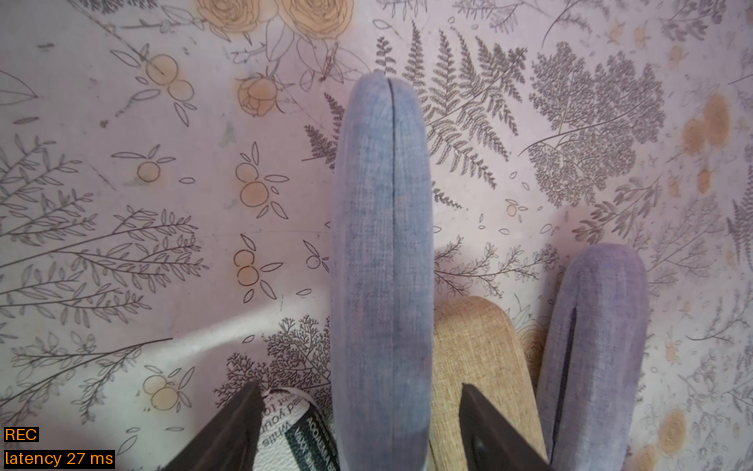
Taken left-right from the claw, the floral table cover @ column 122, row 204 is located 10.3 cm to the left.
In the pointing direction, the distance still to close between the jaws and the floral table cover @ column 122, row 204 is 4.3 cm.
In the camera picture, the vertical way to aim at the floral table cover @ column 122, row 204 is up.
